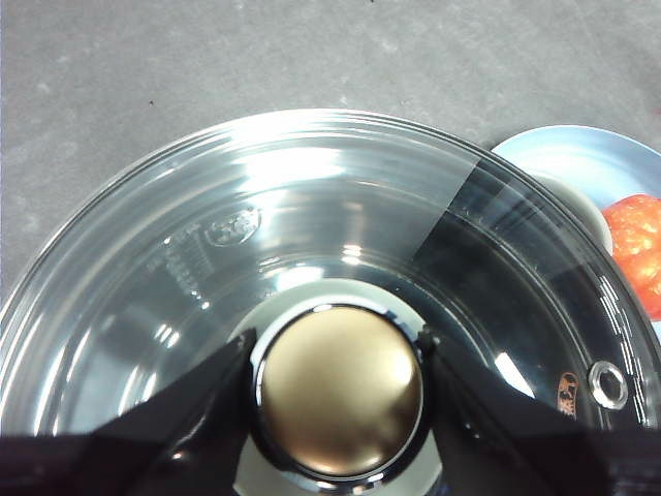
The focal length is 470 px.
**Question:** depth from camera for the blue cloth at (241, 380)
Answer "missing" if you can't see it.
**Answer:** missing

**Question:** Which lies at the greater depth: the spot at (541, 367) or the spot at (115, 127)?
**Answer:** the spot at (115, 127)

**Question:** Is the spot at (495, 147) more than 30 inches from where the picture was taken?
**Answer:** no

